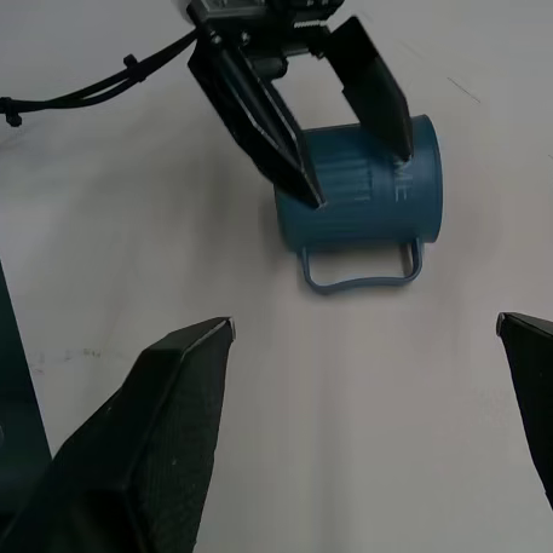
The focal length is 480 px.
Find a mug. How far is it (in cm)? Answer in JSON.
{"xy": [382, 200], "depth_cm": 25.0}
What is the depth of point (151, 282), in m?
0.29
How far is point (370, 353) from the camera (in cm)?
26.3
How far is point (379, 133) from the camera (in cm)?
24.7
